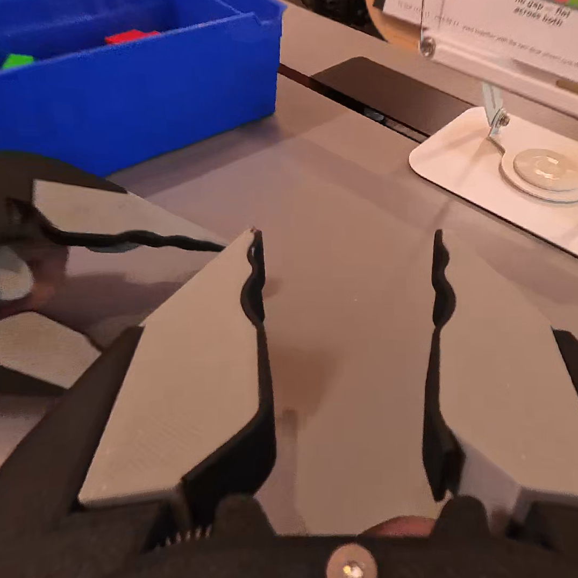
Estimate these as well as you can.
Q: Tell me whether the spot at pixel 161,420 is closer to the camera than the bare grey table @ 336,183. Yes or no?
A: yes
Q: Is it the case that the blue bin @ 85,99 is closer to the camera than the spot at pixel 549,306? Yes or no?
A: no
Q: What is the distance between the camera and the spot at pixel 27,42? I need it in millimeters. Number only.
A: 460
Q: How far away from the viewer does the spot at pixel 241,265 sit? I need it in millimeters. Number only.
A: 115
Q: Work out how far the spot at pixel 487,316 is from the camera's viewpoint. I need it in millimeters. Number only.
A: 90
